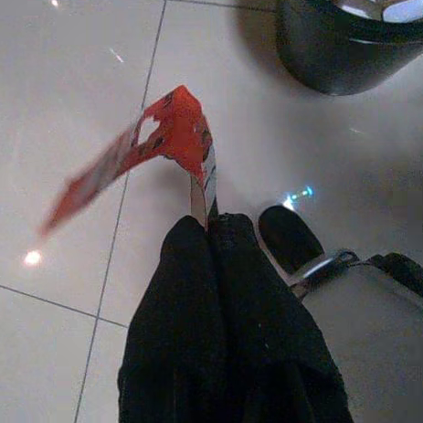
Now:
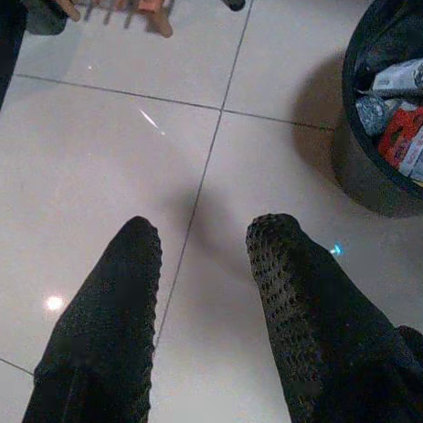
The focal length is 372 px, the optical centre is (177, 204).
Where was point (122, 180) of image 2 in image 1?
[67, 82]
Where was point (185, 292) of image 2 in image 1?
[136, 191]
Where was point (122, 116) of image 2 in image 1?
[64, 14]
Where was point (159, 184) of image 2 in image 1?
[105, 83]
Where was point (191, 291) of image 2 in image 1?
[142, 190]
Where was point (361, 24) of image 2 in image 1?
out of view
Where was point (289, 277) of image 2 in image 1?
on the gripper
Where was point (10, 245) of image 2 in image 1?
out of view
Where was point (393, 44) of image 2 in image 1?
out of view
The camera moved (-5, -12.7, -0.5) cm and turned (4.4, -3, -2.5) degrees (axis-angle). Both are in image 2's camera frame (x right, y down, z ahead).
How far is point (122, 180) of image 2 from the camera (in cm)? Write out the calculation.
In image 1: (67, 82)
Lens distortion: small
Without the rotation = (67, 82) rotated by (-4.4, 3, 2.5) degrees = (95, 110)
Parallax in y = 110 - 180 = -70 px
Pixels from centre = 110 - 204 = -94 px
Depth = (focal length * move down - pixels from centre * move ahead) / parallax = (372 * (-12.7) - (-94) * (-0.5)) / (-70) = (-4724.4 - 47) / (-70) = -4771.4 / (-70) = 68.2 cm
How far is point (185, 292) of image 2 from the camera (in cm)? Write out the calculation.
In image 1: (136, 191)
Lens distortion: small
Without the rotation = (136, 191) rotated by (-4.4, 3, 2.5) degrees = (156, 218)
Parallax in y = 218 - 292 = -74 px
Pixels from centre = 218 - 204 = 14 px
Depth = (focal length * move down - pixels from centre * move ahead) / parallax = (372 * (-12.7) - 14 * (-0.5)) / (-74) = (-4724.4 - (-7)) / (-74) = -4717.4 / (-74) = 63.7 cm
